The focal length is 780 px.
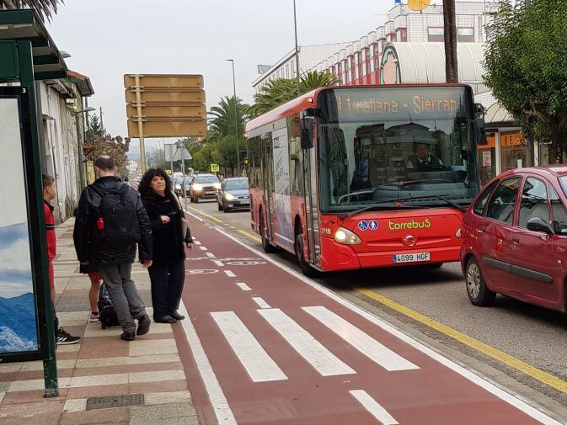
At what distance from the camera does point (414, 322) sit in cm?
847

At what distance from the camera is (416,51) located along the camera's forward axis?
48268 mm

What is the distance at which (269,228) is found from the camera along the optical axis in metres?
15.9

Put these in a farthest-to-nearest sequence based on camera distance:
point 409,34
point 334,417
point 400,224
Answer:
point 409,34 > point 400,224 > point 334,417

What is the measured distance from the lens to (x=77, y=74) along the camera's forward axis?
39017 mm

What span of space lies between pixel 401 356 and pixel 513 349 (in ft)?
3.44

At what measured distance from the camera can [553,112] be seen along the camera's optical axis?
1805cm

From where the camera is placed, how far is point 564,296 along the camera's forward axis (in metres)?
7.26

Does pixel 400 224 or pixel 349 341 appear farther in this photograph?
pixel 400 224

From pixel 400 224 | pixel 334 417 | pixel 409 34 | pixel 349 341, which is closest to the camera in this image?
pixel 334 417

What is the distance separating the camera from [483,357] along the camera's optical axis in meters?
6.77

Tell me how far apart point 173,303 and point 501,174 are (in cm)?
409

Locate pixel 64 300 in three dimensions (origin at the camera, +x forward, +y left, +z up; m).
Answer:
(10.44, 2.97, -1.20)

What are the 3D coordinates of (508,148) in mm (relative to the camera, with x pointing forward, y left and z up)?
(38820, -11143, 3174)

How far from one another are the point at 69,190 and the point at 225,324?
30247mm

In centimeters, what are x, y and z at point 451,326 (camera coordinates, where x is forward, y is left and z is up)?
(813, -174, -119)

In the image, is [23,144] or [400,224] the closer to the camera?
[23,144]

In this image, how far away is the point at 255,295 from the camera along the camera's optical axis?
1053cm

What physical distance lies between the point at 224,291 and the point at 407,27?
6392 cm

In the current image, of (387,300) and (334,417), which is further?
(387,300)

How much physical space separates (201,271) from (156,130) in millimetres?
6273

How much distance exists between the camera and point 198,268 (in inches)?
551

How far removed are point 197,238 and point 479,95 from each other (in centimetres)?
2205
